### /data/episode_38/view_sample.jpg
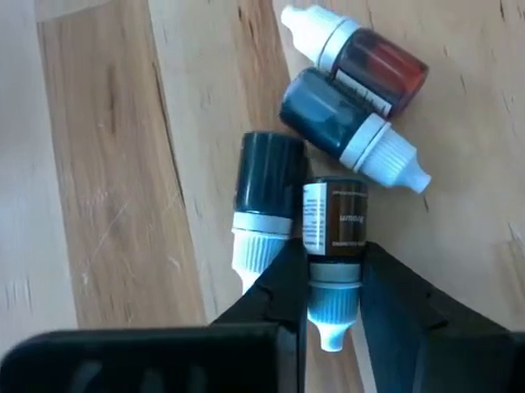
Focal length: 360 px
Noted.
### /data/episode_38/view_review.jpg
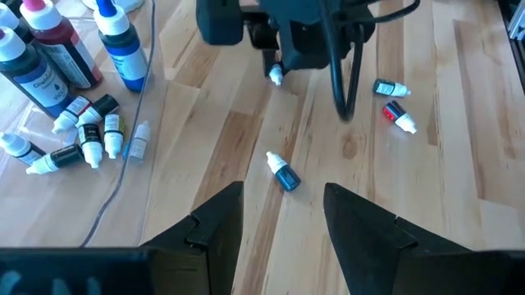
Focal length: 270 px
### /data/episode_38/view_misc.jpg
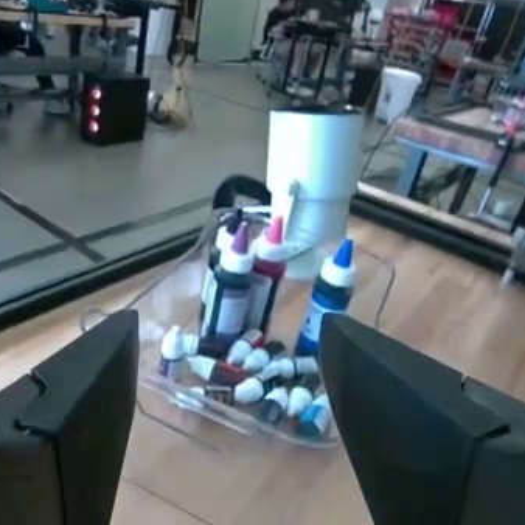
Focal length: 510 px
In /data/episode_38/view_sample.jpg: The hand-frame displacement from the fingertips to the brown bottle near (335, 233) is 4 millimetres left, 16 millimetres up and 15 millimetres back.
